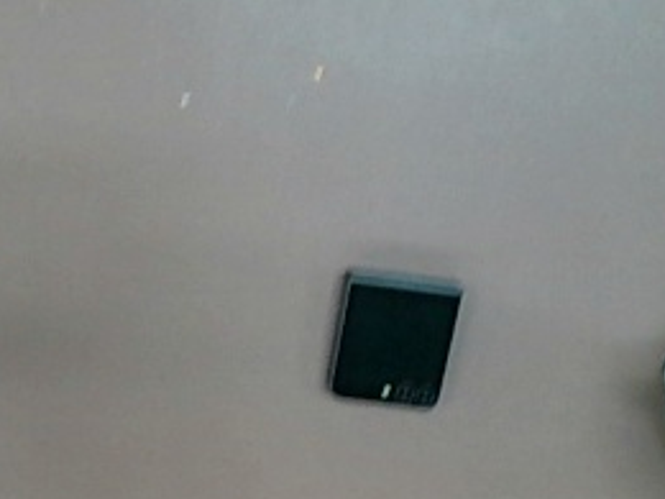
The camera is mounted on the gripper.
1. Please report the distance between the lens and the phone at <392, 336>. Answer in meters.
0.635 m.
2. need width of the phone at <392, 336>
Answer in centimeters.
7.6 cm.
